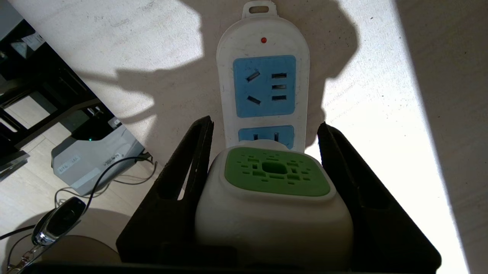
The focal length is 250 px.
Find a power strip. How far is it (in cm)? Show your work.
Pixel: (263, 55)
Edges: (218, 72), (308, 77)
Apparent span = √((308 − 218)² + (77 − 72)²) = 90 px
Real span ≈ 5.4 cm
Distance = focal length × real span ÷ apparent span = 250 × 5.4 ÷ 90 = 15.0 cm
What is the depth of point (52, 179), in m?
1.158
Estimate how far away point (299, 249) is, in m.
0.068
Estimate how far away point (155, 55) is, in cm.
16.8
